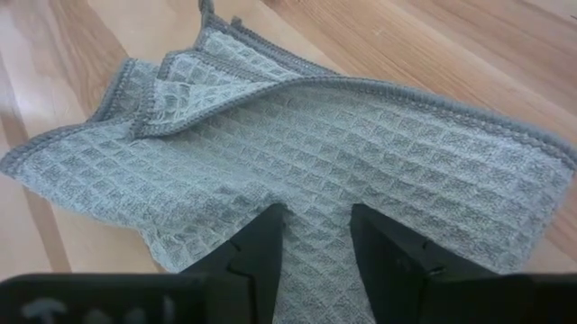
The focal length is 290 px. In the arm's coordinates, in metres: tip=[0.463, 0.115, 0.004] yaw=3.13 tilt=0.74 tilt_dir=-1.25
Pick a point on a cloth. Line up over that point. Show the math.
Cloth: at (315, 243)
Where the gripper would land: (321, 215)
Gap right in the image ≈ -0.003 m
Gap up in the image ≈ -0.010 m
Image right, in the arm's axes = (cos(yaw), sin(yaw)) = (cos(3.13), sin(3.13)) = (-1.000, 0.012)
Image up, in the arm's axes = (-sin(yaw), cos(yaw)) = (-0.012, -1.000)
Move = gap right * image right + gap up * image up = -0.003 * (-1.000, 0.012) + (-0.010) * (-0.012, -1.000) = (0.003, 0.010) m
Target = tip + move = (0.463, 0.115) + (0.003, 0.010) = (0.466, 0.125) m
Length of the move = sqrt(0.003^2 + 0.010^2) = 0.010 m
Lined up to begin with (within 0.02 m)? 0.010 < 0.02, so yes
